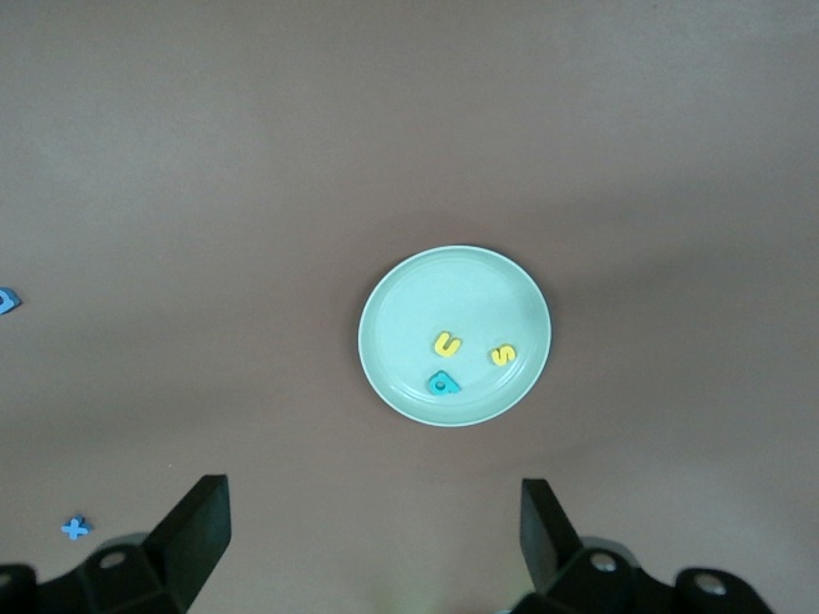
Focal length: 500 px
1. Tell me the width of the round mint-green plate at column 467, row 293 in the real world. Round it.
approx. 20 cm
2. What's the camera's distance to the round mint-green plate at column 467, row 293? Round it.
approx. 52 cm
